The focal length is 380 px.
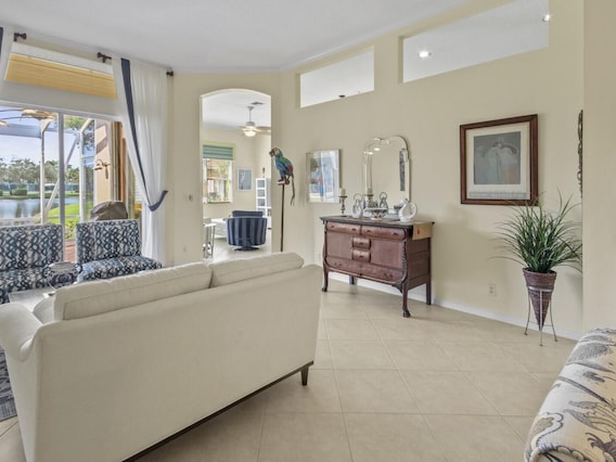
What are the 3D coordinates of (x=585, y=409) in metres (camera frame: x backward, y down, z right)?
(-0.72, 0.33, 0.51)

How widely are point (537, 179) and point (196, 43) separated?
4.20 metres

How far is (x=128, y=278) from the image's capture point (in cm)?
161

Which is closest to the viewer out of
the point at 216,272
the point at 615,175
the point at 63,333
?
the point at 63,333

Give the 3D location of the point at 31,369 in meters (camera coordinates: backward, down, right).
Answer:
(-1.28, 0.47, -0.95)

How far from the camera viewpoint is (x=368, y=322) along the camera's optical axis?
364cm

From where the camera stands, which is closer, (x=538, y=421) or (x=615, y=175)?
(x=538, y=421)

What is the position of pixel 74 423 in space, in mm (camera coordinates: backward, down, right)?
(-1360, 699, -850)

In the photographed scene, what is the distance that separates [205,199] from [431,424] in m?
8.94

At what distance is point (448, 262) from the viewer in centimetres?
408

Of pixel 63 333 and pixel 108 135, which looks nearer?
pixel 63 333

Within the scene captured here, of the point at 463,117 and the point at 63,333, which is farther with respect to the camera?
the point at 463,117

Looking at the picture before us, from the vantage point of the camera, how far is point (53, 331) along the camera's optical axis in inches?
50.1

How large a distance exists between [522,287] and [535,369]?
1043 mm

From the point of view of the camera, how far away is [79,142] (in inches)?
210

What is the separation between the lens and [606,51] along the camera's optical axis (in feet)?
7.90

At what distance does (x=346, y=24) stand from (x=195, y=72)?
251 cm

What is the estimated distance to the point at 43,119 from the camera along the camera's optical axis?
489cm

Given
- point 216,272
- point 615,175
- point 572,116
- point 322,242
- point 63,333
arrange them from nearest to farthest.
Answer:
point 63,333
point 216,272
point 615,175
point 572,116
point 322,242

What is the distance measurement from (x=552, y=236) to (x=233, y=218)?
598 cm

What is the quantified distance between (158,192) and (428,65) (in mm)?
4211

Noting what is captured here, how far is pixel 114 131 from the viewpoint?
5887 mm

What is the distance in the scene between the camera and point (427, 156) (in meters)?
4.16
